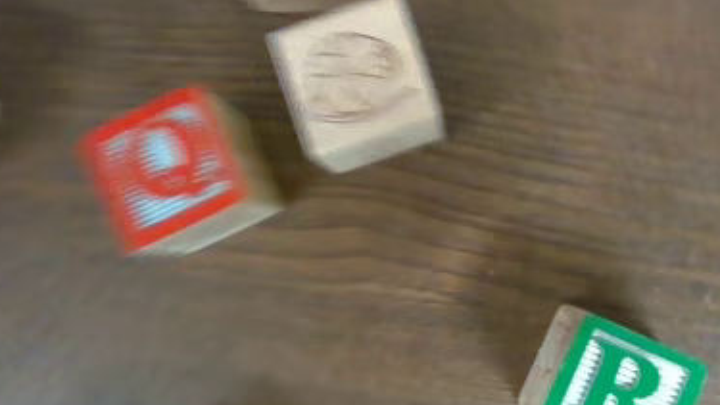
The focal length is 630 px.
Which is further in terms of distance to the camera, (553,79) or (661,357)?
(553,79)

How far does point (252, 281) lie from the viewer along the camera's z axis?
179 mm

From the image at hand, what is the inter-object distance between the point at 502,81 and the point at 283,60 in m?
0.062

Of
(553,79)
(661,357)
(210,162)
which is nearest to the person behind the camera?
(661,357)

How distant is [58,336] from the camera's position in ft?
0.610

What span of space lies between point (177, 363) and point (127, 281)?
0.028 meters

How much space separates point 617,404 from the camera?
0.431 feet

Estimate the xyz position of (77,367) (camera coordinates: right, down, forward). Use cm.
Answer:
(-8.0, 4.8, 18.4)

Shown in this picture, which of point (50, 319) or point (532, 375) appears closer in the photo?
point (532, 375)

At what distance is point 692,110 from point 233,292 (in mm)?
138

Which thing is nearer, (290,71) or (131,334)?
(290,71)

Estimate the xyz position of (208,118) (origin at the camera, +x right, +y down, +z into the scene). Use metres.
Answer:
(-0.035, -0.019, 0.152)

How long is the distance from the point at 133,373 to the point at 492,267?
0.348ft

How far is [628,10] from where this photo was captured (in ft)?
0.557

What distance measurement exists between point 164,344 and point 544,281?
0.356 ft

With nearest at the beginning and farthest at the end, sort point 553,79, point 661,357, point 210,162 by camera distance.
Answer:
point 661,357 < point 210,162 < point 553,79

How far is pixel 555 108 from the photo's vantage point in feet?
0.559

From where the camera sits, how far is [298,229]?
0.178m

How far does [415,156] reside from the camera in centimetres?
17.5

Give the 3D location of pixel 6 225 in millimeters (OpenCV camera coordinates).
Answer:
(-102, 7, 191)

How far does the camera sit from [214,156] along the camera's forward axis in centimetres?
15.1

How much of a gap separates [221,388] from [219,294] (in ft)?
0.087

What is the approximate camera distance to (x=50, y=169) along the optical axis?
0.191 metres
